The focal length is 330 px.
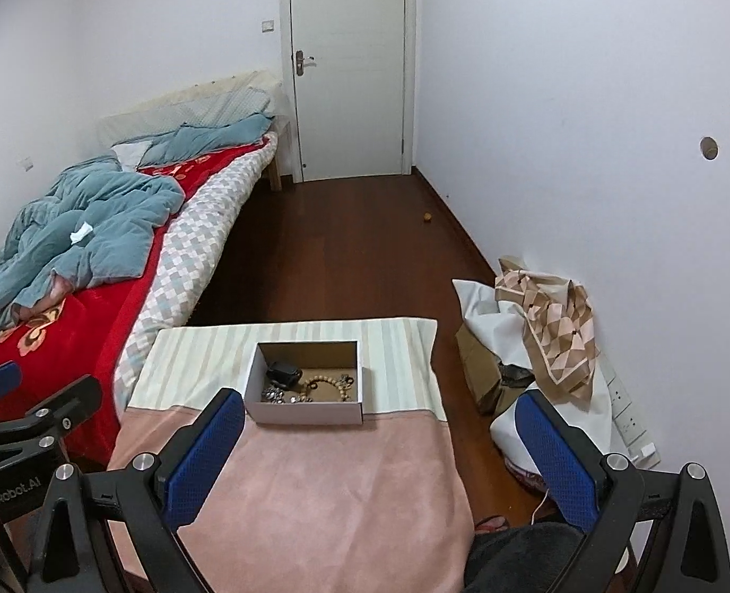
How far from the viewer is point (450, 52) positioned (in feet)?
4.44

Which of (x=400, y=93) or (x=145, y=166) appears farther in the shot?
(x=400, y=93)

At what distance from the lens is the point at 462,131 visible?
1466mm

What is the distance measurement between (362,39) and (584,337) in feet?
7.36

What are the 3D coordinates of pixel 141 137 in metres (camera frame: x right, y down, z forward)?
(-1.698, -1.192, 1.827)

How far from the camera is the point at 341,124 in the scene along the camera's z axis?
219.2cm

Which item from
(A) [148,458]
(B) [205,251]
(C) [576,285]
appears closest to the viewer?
(A) [148,458]

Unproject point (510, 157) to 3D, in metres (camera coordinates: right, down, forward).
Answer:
(0.549, -0.532, 1.077)

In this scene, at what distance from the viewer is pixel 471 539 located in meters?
0.36

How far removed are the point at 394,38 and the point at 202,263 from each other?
205.3 centimetres

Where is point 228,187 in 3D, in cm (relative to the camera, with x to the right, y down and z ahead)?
(-58.1, -45.9, 124.7)

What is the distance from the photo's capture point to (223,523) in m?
0.36

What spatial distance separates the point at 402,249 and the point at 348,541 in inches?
57.65

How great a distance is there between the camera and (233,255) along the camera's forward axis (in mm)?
1685

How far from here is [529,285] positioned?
0.96 meters

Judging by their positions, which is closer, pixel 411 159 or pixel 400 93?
pixel 400 93

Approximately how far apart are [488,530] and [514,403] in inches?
14.38

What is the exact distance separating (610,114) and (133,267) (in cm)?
129.6

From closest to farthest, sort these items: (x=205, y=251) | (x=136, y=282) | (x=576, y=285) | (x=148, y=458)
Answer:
(x=148, y=458) → (x=136, y=282) → (x=576, y=285) → (x=205, y=251)

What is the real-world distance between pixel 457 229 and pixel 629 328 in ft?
4.13

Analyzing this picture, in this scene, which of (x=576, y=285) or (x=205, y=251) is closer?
(x=576, y=285)

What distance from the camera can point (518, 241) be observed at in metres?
1.13

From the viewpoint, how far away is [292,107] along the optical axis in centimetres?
204.7
